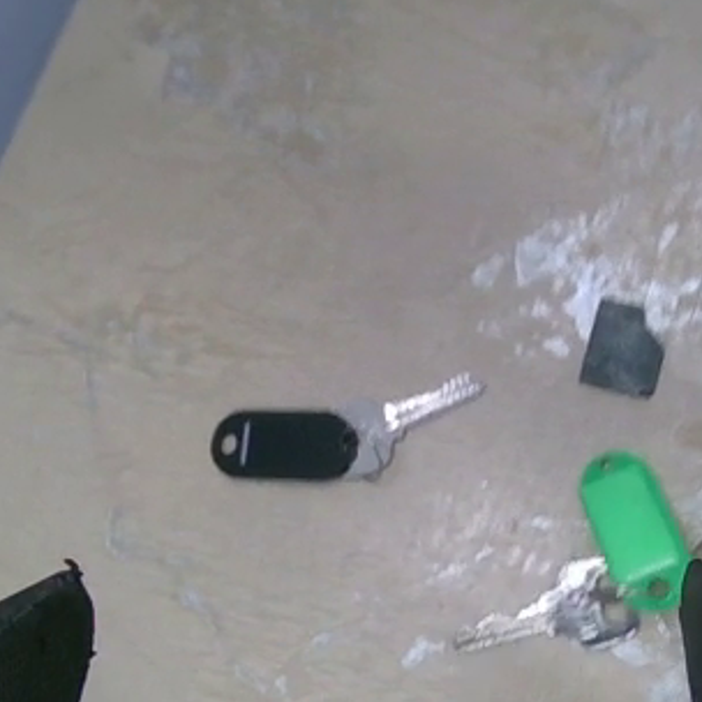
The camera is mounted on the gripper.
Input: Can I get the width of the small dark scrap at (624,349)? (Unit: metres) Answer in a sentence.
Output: The span of the small dark scrap at (624,349) from edge to edge is 0.022 m.
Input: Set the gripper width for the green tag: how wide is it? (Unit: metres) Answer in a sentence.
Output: The green tag is approximately 0.022 m in width.
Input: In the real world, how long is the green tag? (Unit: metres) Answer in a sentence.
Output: Tip to tip, the green tag measures about 0.046 m.
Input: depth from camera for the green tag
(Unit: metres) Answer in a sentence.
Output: The image puts the green tag at a depth of 0.277 m.
